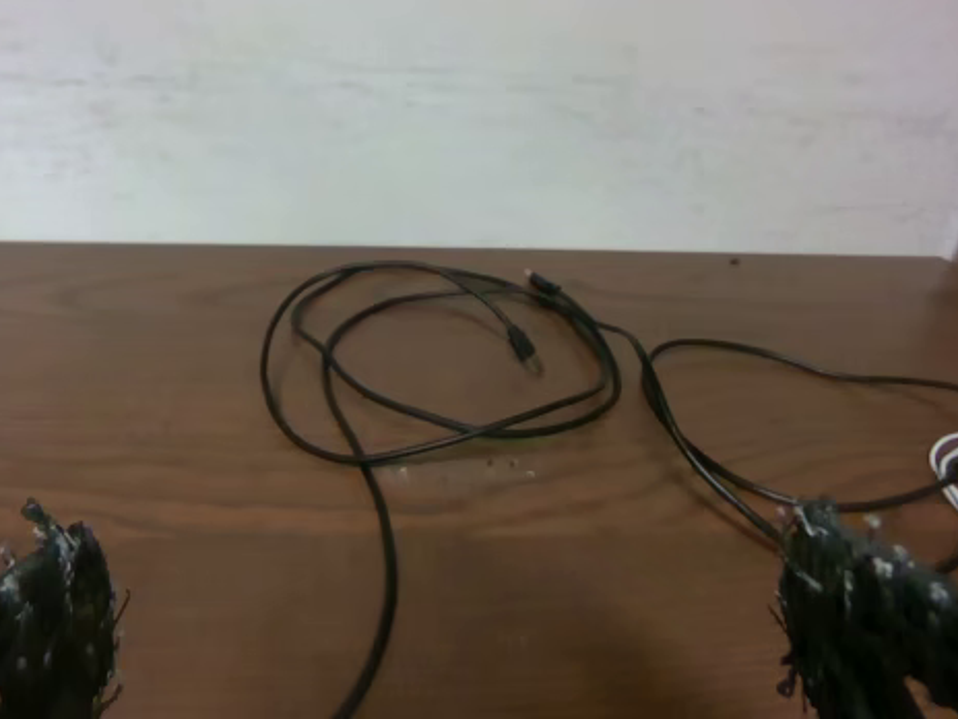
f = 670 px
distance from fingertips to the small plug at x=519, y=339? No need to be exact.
About 39 centimetres.

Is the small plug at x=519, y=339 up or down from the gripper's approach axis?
Down.

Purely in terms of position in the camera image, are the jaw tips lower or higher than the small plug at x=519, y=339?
Lower.

